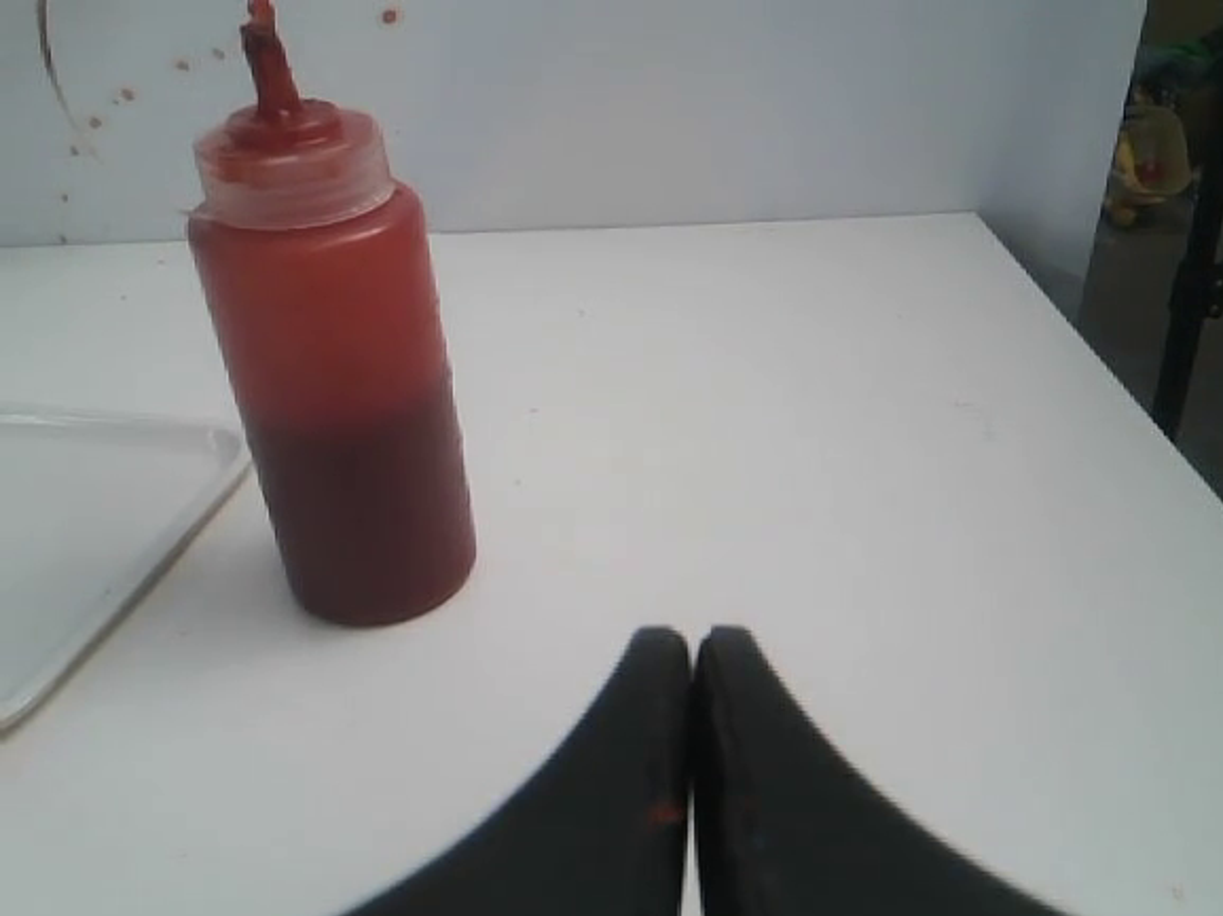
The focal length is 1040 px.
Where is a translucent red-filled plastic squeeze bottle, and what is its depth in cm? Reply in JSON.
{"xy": [307, 242], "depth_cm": 29.7}
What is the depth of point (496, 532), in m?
0.42
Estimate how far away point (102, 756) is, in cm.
32.8
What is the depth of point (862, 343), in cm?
55.3
